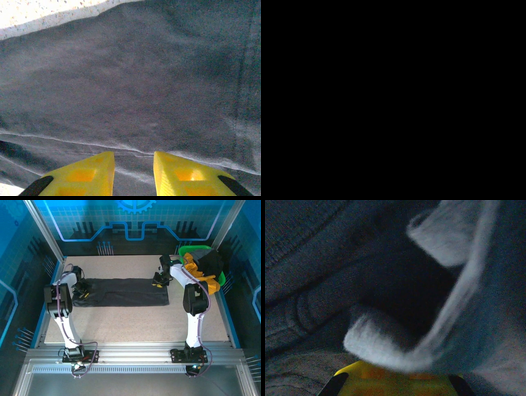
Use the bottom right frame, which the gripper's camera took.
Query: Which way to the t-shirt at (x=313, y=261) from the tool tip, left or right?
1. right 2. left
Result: 2
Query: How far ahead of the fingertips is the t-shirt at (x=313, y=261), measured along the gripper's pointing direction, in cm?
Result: 0.5 cm
